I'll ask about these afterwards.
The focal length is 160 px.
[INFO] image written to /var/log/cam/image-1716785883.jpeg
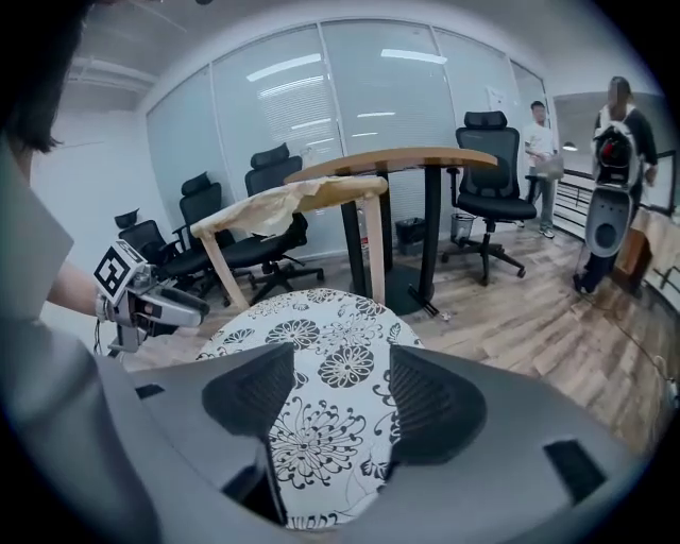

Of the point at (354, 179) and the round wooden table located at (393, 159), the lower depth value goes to the point at (354, 179).
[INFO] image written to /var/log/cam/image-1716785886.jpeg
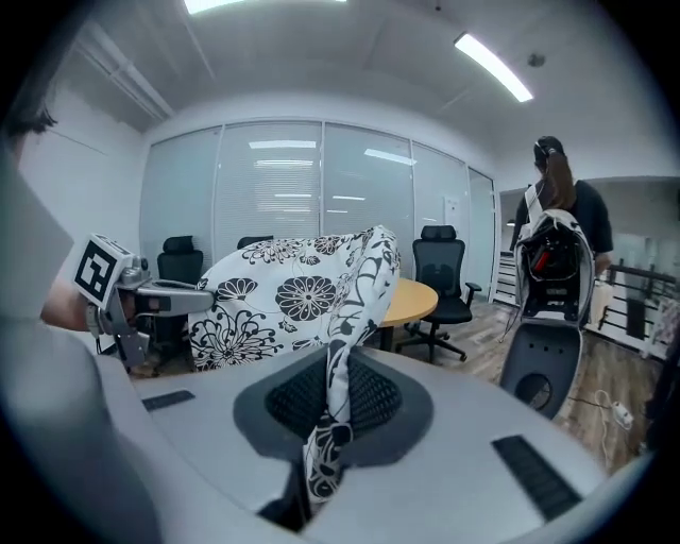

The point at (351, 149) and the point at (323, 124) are 16.3 inches apart.
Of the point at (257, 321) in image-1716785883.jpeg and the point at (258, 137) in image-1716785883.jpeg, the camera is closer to the point at (257, 321) in image-1716785883.jpeg.
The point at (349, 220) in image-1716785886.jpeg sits 62.9 inches from the camera.
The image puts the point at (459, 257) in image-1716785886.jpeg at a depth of 52.8 inches.
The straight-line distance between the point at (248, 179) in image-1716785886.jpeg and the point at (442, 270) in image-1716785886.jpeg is 83.1 inches.
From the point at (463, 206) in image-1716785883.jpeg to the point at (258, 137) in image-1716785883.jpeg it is 66.3 inches.
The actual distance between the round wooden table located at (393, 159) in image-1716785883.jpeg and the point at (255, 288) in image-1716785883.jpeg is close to 53.9 inches.
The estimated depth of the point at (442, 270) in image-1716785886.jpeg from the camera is 55.7 inches.
